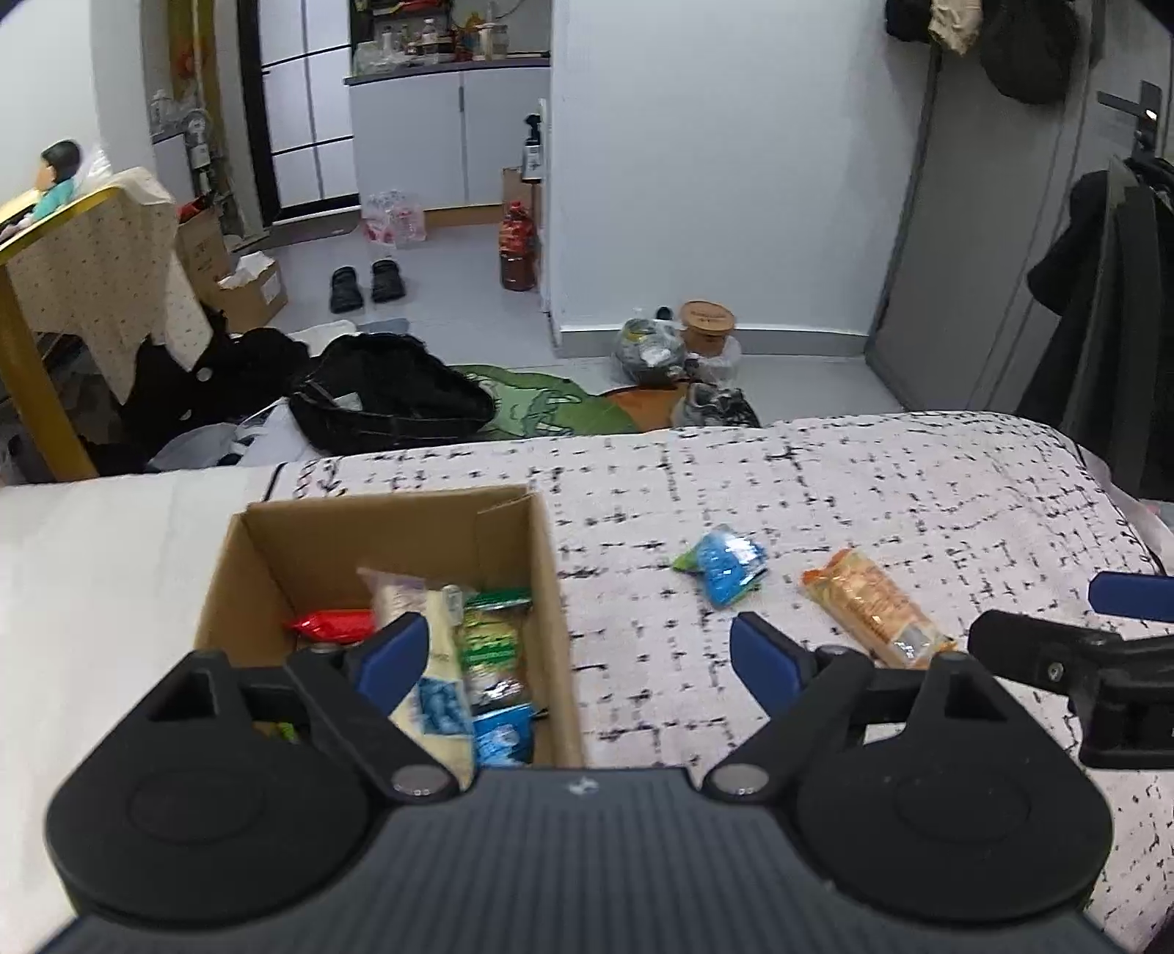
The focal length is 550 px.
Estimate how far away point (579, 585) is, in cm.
33.6
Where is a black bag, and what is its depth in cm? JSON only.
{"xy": [387, 400], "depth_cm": 92.9}
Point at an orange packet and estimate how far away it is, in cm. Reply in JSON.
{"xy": [873, 609], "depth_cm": 28.6}
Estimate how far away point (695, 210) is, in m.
1.194
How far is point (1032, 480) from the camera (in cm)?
38.0
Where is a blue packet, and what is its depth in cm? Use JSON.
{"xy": [722, 563], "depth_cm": 31.7}
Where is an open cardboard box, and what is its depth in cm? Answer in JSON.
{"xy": [547, 586], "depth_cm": 21.4}
